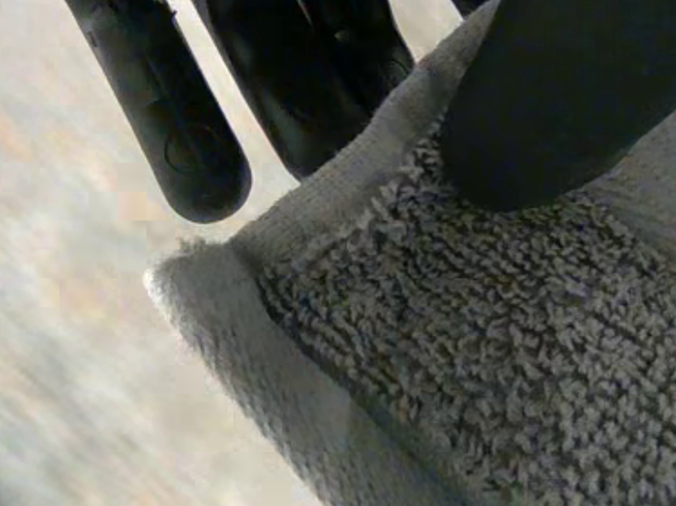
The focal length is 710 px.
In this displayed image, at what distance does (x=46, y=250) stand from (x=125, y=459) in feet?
0.680

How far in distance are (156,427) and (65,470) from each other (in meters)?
0.086

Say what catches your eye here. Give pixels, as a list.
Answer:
- towel (642, 411)

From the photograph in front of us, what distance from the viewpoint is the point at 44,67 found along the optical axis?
68.6cm

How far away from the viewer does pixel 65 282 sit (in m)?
0.688

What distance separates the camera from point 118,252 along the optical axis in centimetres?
69.1

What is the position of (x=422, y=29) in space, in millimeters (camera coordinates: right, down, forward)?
(88, -233, 720)

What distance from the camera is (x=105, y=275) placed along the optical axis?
690mm

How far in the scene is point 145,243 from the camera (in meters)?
0.693

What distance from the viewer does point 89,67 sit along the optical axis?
2.250ft

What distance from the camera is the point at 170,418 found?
69.3cm

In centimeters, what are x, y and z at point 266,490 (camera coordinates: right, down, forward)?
(-6.5, 22.4, 69.9)

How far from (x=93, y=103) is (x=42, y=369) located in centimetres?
25.0

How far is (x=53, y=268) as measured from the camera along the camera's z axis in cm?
68.7
